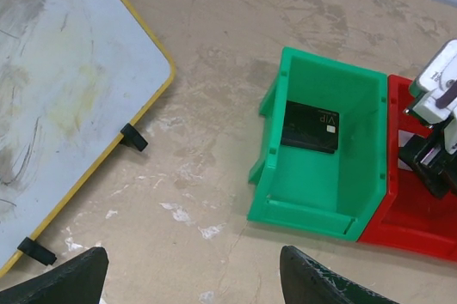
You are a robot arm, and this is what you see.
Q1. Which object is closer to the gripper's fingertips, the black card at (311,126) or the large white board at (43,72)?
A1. the large white board

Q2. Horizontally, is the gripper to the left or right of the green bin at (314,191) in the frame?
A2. left

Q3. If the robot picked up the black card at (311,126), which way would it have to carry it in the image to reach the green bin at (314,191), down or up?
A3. down

